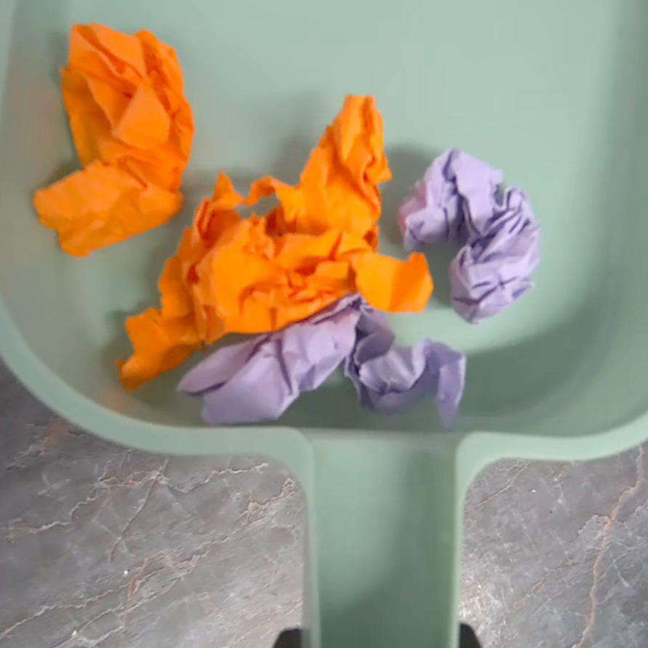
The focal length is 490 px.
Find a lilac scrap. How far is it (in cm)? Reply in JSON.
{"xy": [459, 209], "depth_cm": 11.9}
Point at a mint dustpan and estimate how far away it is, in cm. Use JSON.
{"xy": [526, 57], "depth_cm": 12.9}
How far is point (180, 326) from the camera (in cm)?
10.8
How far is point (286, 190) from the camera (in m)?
0.110
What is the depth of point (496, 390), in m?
0.120
